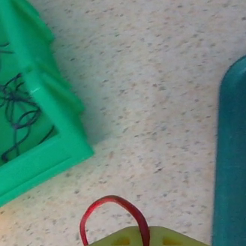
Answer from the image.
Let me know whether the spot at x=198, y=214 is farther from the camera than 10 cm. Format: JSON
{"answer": true}
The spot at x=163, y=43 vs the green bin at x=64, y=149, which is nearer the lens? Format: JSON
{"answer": "green bin at x=64, y=149"}
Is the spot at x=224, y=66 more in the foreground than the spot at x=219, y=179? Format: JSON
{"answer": false}
